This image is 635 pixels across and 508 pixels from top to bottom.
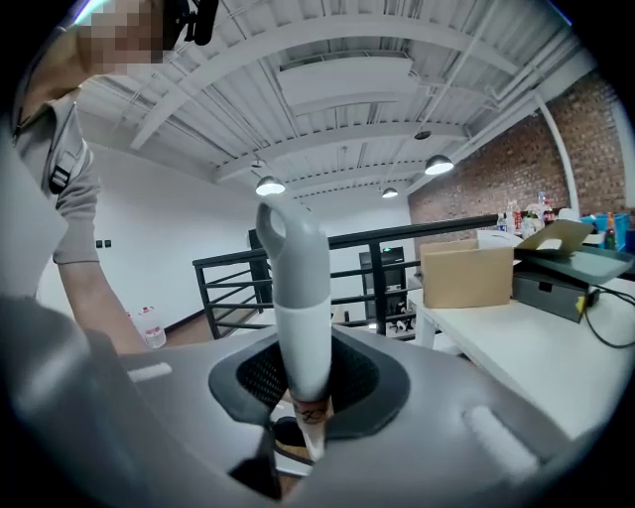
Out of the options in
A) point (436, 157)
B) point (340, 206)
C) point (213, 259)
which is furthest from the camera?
point (340, 206)

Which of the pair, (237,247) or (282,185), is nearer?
(282,185)

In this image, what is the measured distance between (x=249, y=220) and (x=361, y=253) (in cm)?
439.7

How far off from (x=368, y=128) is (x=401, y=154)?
1.519 metres

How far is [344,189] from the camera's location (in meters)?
5.777

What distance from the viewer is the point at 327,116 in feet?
6.598

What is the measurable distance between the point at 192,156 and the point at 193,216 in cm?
122.2

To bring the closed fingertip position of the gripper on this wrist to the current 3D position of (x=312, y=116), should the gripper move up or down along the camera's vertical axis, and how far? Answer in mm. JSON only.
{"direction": "up", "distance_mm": 2239}

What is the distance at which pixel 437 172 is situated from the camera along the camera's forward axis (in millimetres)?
2051

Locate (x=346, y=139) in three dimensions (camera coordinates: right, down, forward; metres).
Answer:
(0.584, -1.977, 2.297)

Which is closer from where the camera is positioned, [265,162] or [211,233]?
[265,162]

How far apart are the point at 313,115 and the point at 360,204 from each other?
4.203m

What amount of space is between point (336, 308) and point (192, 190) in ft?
16.911

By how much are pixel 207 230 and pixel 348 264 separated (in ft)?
16.138

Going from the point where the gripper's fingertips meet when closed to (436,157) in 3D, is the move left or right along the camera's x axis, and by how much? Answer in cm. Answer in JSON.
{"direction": "right", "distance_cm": 200.7}

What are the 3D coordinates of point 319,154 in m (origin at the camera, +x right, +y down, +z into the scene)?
(0.139, -2.250, 3.179)

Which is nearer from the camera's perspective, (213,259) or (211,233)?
(213,259)

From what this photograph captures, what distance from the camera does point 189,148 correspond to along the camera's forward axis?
190.8 cm

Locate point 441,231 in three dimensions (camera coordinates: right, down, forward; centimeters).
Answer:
(80.2, -11.6, 78.0)

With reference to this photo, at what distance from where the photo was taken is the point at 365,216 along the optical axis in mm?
5696

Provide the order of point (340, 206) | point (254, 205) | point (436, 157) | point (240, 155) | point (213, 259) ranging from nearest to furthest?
point (213, 259), point (436, 157), point (240, 155), point (254, 205), point (340, 206)

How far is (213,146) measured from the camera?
2100mm

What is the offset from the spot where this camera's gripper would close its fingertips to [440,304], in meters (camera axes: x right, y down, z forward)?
(0.309, 0.077, 0.180)

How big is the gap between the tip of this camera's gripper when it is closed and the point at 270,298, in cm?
230.2

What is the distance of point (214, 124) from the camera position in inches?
64.91

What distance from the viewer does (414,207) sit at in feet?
17.139

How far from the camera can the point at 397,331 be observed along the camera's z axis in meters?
4.914
